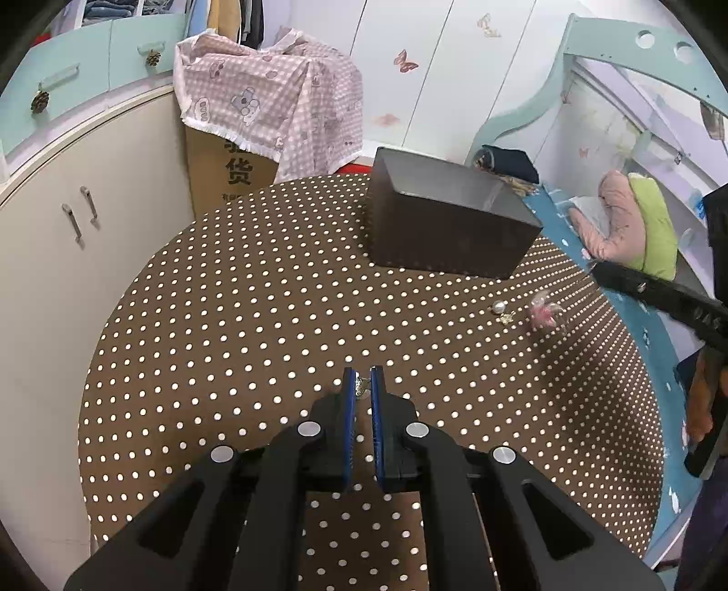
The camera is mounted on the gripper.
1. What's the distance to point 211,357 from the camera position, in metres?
Point 211,357 sits about 0.148 meters away.
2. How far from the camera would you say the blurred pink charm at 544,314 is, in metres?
About 0.237 meters.
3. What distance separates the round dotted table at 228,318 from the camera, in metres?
Somewhere near 0.167 meters.
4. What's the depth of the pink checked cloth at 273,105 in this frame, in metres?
Close to 0.595 meters.
